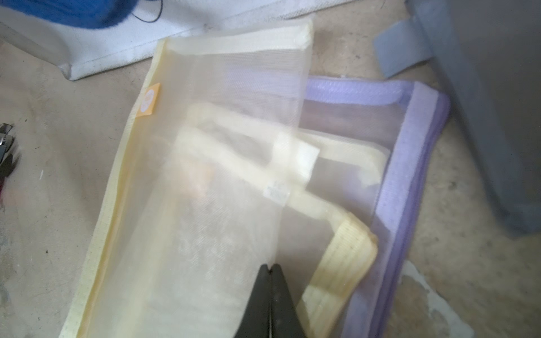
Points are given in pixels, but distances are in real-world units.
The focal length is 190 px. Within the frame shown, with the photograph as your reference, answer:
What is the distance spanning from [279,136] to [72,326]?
0.604ft

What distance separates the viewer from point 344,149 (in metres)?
0.094

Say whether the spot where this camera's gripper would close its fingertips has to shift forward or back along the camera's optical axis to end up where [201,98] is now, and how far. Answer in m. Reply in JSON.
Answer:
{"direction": "forward", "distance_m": 0.028}

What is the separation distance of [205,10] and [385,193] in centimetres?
15.1

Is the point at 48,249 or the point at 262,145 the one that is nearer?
the point at 262,145

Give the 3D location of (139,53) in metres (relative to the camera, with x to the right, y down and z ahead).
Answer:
(-0.106, -0.088, 0.154)

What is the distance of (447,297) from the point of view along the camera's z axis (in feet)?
0.255

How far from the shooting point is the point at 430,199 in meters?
0.084

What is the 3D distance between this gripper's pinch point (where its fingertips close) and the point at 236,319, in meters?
0.030

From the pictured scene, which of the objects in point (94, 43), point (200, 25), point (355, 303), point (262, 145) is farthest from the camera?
point (94, 43)

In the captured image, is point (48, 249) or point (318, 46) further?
point (48, 249)

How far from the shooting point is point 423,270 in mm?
82

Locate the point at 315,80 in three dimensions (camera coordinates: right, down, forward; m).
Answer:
(0.025, -0.045, 0.104)

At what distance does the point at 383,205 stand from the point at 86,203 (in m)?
0.210

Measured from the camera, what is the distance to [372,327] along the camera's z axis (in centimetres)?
7.9

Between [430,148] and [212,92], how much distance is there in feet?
0.389

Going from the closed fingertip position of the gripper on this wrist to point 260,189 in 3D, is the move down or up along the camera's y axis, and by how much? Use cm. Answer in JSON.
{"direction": "up", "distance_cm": 4.0}

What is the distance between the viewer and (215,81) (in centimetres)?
12.2

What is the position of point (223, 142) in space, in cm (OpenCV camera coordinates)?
(-2.7, -1.4, 11.1)

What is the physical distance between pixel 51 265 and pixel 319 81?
0.244m

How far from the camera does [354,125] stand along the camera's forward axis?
0.097 metres

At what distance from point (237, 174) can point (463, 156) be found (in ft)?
0.348

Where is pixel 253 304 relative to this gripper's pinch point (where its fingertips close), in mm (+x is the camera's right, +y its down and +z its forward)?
(-7, -4, -26)

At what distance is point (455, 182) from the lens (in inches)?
3.25

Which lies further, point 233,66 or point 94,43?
point 94,43

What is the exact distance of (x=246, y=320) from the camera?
6.3 centimetres

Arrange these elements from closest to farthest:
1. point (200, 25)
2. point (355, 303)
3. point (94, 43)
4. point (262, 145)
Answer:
point (355, 303), point (262, 145), point (200, 25), point (94, 43)
